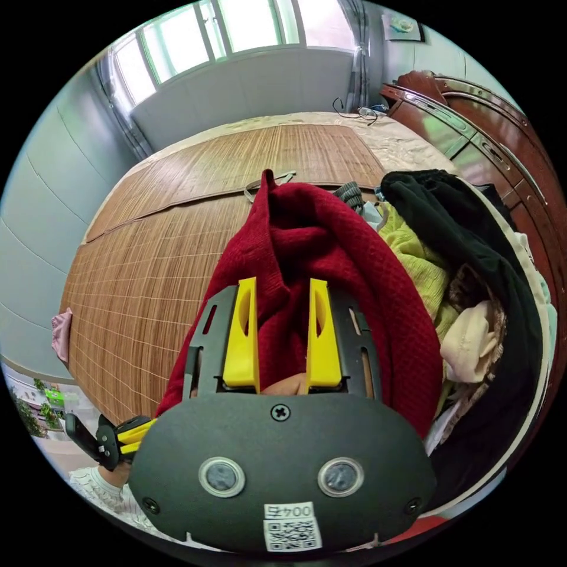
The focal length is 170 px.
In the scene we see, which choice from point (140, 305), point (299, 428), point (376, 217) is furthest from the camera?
point (140, 305)

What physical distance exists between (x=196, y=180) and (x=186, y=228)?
258mm

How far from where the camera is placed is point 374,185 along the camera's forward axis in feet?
1.33

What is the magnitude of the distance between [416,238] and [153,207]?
32.39 inches

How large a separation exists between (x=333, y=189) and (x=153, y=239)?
581 mm

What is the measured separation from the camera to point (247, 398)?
0.05 meters

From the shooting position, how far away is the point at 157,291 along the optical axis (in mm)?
359

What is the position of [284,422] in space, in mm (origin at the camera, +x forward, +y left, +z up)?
(44, 0, -43)

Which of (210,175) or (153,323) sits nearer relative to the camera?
(153,323)

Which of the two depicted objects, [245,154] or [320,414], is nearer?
[320,414]

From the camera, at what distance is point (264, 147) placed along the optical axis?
542 mm

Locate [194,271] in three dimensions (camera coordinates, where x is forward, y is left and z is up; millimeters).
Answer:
(366, 221, 45)

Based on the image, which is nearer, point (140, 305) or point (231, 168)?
point (140, 305)

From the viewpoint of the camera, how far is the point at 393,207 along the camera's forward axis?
0.27 m

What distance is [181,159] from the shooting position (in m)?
0.65

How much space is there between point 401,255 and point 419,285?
51 mm

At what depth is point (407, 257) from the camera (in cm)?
18.0

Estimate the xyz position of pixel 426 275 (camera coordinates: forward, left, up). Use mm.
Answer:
(157, -172, 17)

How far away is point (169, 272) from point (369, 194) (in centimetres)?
60.0

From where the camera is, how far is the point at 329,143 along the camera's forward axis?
0.52 meters

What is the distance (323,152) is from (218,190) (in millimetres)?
414

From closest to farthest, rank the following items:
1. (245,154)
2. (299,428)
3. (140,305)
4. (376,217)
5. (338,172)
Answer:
(299,428)
(376,217)
(140,305)
(338,172)
(245,154)

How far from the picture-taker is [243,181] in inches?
17.93
